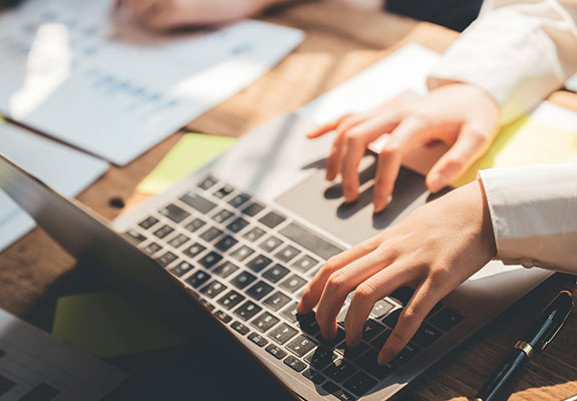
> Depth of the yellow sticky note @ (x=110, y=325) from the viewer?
0.76 meters
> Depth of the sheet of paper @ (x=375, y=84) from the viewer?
0.99 meters
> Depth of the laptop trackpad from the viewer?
0.81 meters
